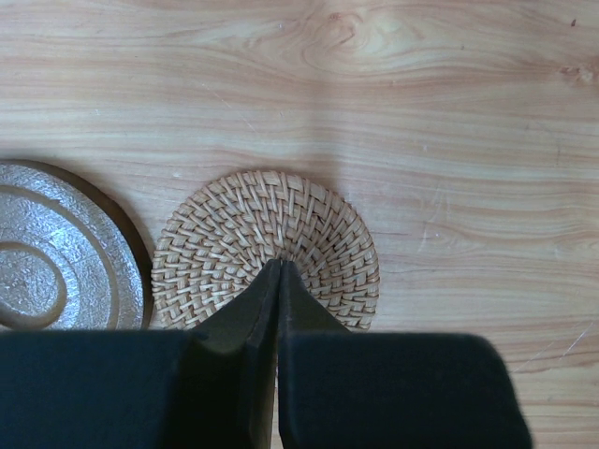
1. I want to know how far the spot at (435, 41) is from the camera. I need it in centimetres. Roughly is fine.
around 14 cm
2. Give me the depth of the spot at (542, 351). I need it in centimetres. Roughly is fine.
around 17 cm
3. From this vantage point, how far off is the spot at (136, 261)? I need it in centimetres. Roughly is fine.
around 15 cm
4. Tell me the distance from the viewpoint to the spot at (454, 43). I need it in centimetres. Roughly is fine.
around 14 cm
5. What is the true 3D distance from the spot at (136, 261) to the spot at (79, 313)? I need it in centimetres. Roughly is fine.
around 4 cm
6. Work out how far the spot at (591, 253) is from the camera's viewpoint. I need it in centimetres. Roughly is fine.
around 16 cm
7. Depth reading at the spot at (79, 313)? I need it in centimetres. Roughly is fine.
around 16 cm
